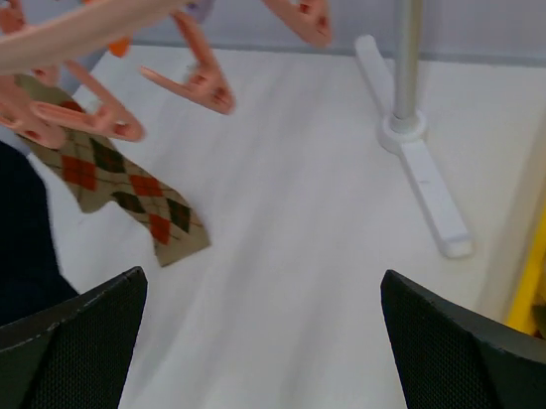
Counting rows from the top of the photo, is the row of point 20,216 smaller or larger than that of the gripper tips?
The row number is smaller for point 20,216.
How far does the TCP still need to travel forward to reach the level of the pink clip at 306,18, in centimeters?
14.2 cm along the approach axis.
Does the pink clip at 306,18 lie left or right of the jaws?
The pink clip at 306,18? right.
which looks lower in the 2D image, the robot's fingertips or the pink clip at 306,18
In the 2D image, the robot's fingertips appear lower than the pink clip at 306,18.
